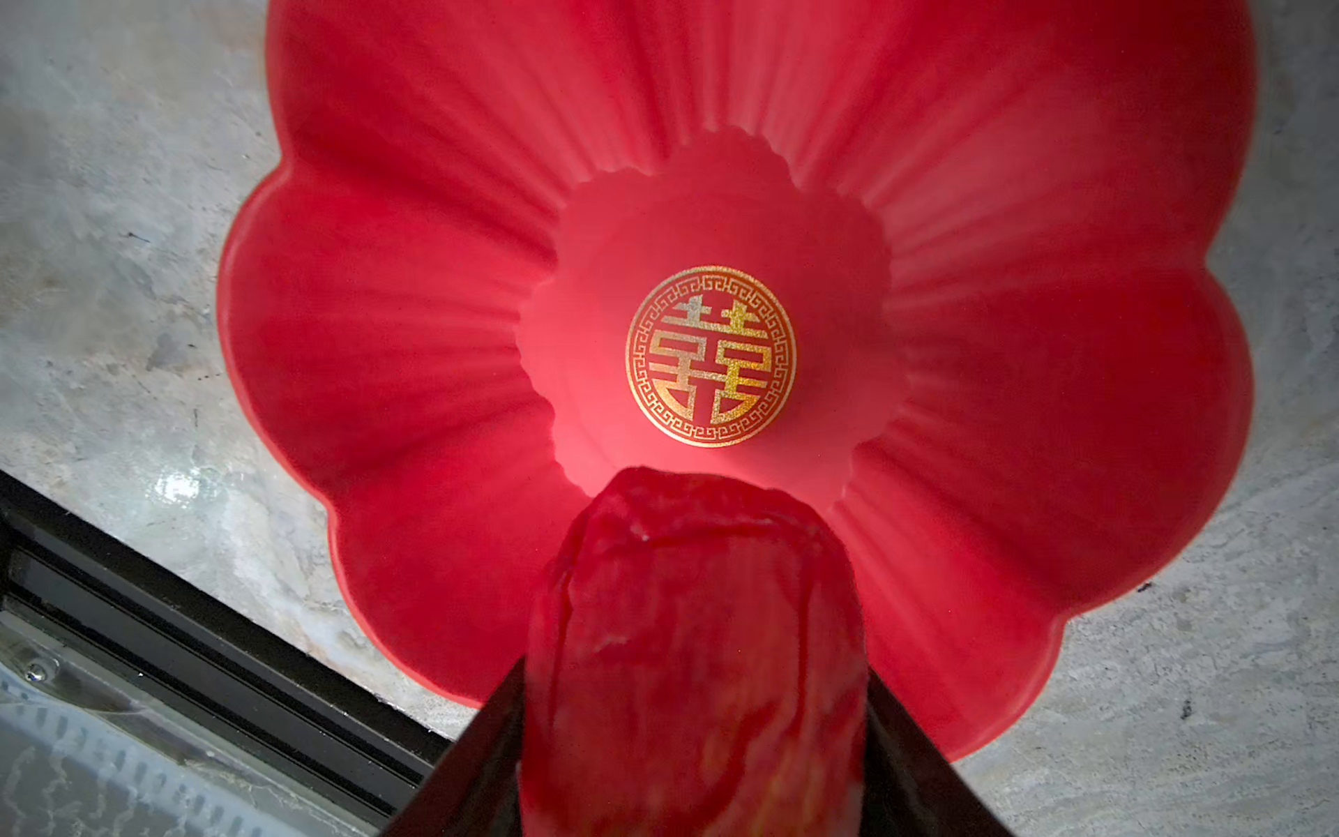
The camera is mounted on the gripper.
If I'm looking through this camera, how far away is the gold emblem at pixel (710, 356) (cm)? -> approx. 17.0 cm
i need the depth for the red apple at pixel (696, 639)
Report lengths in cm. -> approx. 6.4 cm
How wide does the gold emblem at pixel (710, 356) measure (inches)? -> approx. 2.4 in
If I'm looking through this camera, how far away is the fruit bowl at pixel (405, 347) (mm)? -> approx. 151 mm
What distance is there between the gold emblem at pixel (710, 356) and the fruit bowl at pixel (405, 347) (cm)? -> approx. 10.1 cm
